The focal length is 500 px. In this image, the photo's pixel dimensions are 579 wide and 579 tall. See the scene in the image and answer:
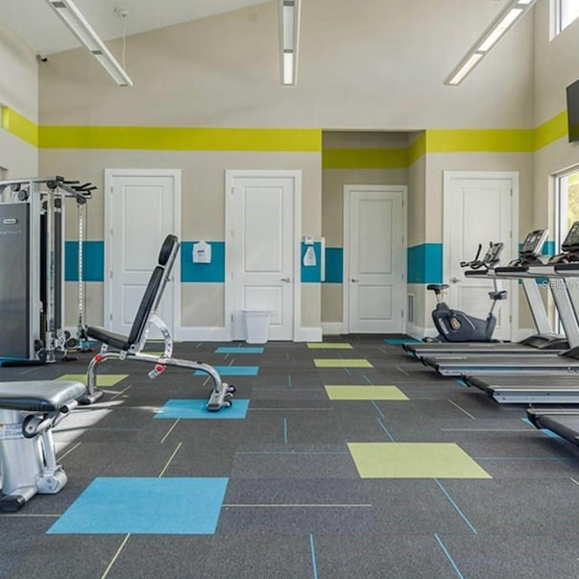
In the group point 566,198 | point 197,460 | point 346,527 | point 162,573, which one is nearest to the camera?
point 162,573

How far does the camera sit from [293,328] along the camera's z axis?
7387mm

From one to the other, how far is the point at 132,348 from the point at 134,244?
13.4ft

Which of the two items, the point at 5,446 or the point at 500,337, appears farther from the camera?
the point at 500,337

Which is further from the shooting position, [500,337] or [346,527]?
[500,337]

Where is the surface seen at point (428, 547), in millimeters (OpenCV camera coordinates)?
(488, 906, 1766)

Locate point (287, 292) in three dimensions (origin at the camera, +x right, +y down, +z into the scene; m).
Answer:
(-0.03, 0.04, 7.38)

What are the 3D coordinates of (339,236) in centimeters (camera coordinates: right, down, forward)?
(85, -90, 849)

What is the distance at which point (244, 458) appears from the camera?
2608mm

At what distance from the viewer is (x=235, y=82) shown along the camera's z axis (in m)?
7.25

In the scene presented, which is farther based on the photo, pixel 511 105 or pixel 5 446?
pixel 511 105

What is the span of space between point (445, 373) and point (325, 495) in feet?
8.69

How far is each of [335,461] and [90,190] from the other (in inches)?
219

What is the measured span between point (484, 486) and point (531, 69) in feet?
23.0

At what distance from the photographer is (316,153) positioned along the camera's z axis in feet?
23.9

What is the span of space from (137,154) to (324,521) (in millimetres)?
6467

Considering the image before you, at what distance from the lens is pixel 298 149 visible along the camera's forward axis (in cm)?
727

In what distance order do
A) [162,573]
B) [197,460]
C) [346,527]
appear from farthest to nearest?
[197,460]
[346,527]
[162,573]

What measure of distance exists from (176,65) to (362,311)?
4.83 meters

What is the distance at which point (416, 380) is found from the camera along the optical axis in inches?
180

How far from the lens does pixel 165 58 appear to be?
7211 mm

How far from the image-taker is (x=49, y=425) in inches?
82.0

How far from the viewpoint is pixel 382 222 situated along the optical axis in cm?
848
